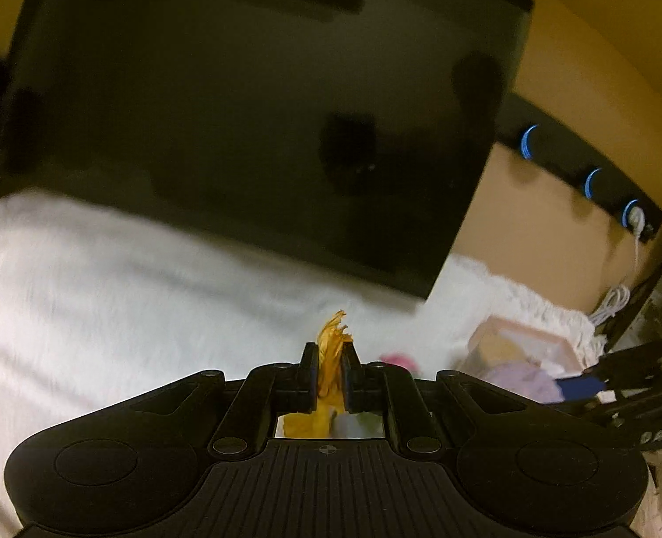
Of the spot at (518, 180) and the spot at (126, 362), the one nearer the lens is the spot at (126, 362).
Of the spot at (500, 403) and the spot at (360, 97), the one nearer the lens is the spot at (500, 403).
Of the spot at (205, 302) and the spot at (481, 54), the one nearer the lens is the spot at (481, 54).
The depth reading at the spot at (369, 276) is 406 millimetres.
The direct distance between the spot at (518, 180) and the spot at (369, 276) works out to 321 millimetres.
